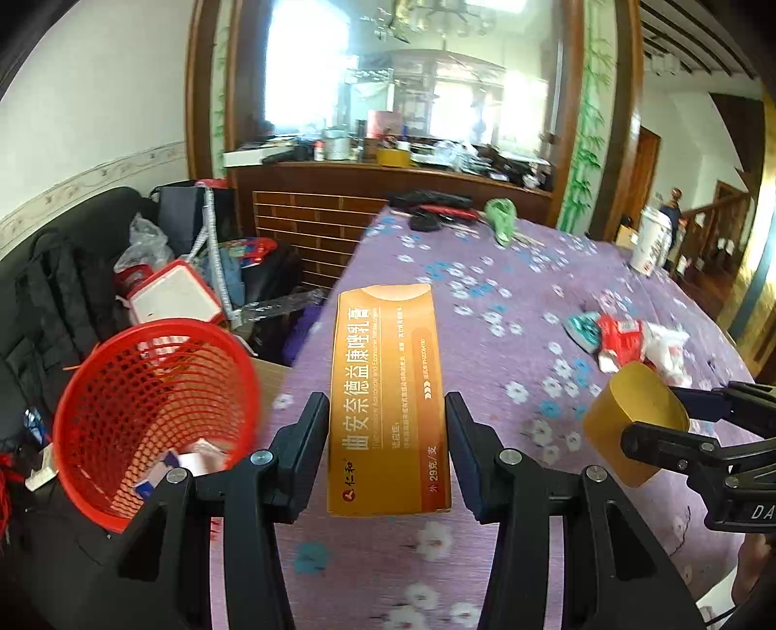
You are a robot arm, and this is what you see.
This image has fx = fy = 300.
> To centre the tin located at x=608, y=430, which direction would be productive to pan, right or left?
right
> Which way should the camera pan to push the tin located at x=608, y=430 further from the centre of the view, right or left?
left
